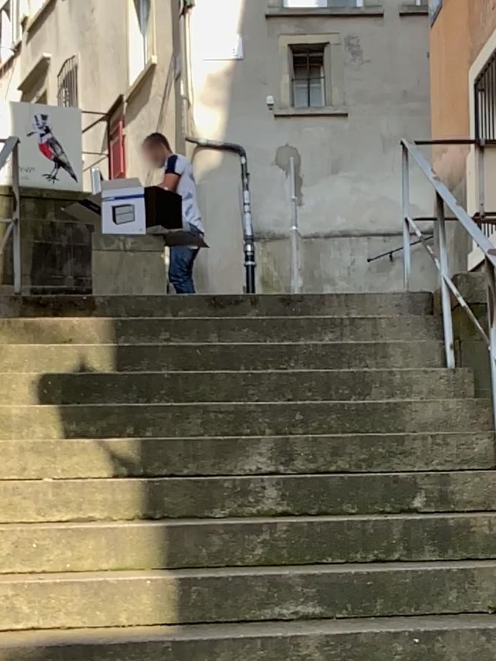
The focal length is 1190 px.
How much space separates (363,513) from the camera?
4.52 metres

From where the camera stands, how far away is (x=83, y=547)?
4.23 metres

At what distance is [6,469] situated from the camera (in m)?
4.82

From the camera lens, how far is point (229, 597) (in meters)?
3.92
